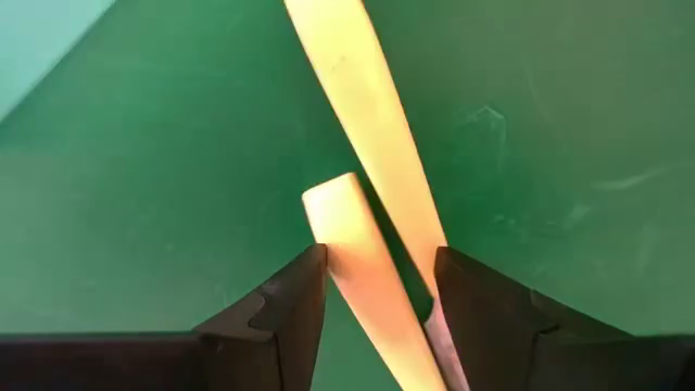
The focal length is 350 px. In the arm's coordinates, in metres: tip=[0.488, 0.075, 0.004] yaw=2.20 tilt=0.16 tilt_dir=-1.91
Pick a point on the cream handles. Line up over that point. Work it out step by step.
Cream handles: at (353, 250)
Spot straight below the gripper: (383, 260)
Error right in the image ≈ -0.008 m
Error up in the image ≈ 0.007 m
Image right, in the arm's axes = (cos(yaw), sin(yaw)) = (cos(2.20), sin(2.20)) = (-0.589, 0.808)
Image up, in the arm's axes = (-sin(yaw), cos(yaw)) = (-0.808, -0.589)
Move = error right · image right + error up · image up = -0.008 · (-0.589, 0.808) + 0.007 · (-0.808, -0.589) = (-0.001, -0.011) m
New position = tip + move = (0.488, 0.075) + (-0.001, -0.011) = (0.487, 0.064) m
Length of the move = √((-0.001)² + (-0.011)²) = 0.011 m
Already lined up (within 0.02 m)? 0.011 < 0.02, so yes
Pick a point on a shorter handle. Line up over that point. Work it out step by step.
Shorter handle: at (330, 235)
Spot straight below the gripper: (383, 260)
Error right in the image ≈ -0.015 m
Error up in the image ≈ 0.011 m
Image right, in the arm's axes = (cos(yaw), sin(yaw)) = (cos(2.20), sin(2.20)) = (-0.589, 0.808)
Image up, in the arm's axes = (-sin(yaw), cos(yaw)) = (-0.808, -0.589)
Move = error right · image right + error up · image up = -0.015 · (-0.589, 0.808) + 0.011 · (-0.808, -0.589) = (0.000, -0.019) m
New position = tip + move = (0.488, 0.075) + (0.000, -0.019) = (0.488, 0.056) m
Length of the move = √(0.000² + (-0.019)²) = 0.019 m
Already lined up (within 0.02 m)? 0.019 < 0.02, so yes
